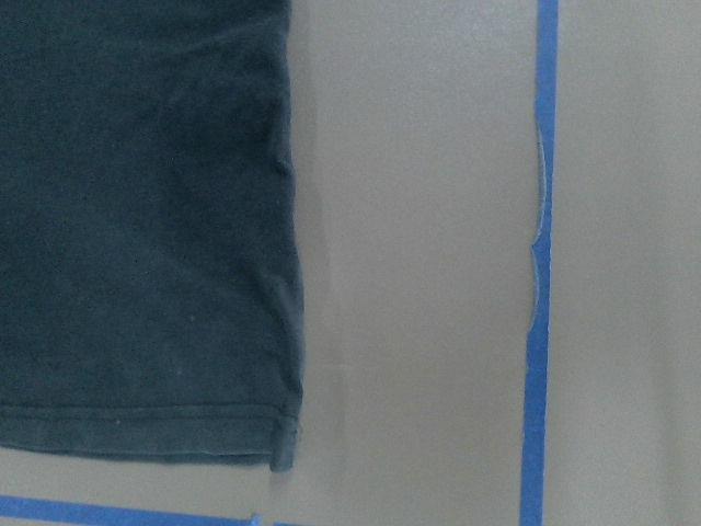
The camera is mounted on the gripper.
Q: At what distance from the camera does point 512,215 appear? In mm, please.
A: Looks like 240 millimeters.
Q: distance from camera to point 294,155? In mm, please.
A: The camera is 251 millimeters from point 294,155.
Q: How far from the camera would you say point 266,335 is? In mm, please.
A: I'd estimate 237 millimeters.
